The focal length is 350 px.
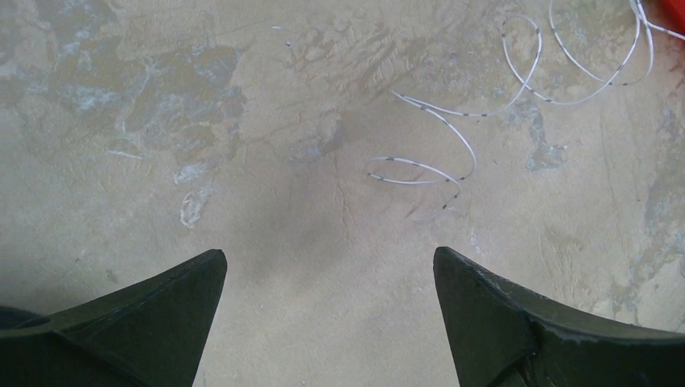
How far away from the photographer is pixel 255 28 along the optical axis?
222 mm

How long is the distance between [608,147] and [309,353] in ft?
0.88

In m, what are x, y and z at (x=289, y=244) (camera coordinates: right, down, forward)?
(-0.038, 0.031, 0.225)

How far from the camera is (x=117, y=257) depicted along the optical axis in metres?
0.21

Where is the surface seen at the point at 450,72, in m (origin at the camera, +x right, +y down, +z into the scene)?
(0.072, -0.087, 0.243)

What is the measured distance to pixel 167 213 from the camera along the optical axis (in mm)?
214

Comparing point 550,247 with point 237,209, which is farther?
point 550,247

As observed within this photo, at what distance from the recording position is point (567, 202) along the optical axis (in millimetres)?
257

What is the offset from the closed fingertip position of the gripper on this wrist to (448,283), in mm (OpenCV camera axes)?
(45, 7, -19)

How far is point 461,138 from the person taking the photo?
0.24 meters

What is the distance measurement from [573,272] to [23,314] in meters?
0.36

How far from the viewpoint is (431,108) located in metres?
0.24

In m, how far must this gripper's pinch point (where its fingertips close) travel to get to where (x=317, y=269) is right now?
0.08

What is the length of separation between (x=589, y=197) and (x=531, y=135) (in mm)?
66

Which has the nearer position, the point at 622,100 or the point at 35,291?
the point at 35,291

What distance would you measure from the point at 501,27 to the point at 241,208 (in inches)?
8.78

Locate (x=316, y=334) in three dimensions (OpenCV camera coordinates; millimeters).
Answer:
(-21, 91, 228)

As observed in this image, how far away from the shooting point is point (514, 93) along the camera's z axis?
250 mm

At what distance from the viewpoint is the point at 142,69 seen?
21.1 cm

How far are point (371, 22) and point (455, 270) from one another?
18.4cm

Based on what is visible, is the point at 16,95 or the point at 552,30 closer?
the point at 16,95

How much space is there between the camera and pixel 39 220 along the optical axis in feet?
0.67

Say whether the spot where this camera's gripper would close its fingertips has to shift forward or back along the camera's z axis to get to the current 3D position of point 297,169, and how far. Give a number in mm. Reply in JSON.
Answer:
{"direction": "forward", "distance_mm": 78}

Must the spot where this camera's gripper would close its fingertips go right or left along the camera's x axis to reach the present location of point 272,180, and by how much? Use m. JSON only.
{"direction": "left", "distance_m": 0.041}

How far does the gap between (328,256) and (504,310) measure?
0.15 m
